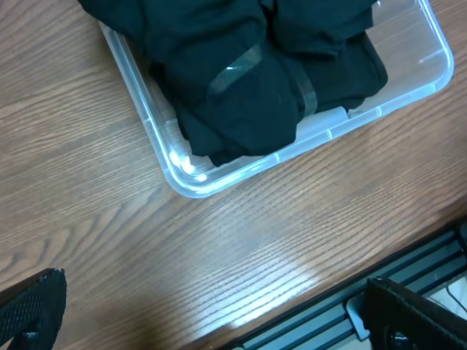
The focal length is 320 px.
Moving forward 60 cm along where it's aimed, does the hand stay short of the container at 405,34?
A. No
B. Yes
A. No
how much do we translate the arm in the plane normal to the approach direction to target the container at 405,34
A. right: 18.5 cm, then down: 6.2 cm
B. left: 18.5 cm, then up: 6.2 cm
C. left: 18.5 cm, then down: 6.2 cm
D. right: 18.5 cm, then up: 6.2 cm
D. right: 18.5 cm, then up: 6.2 cm
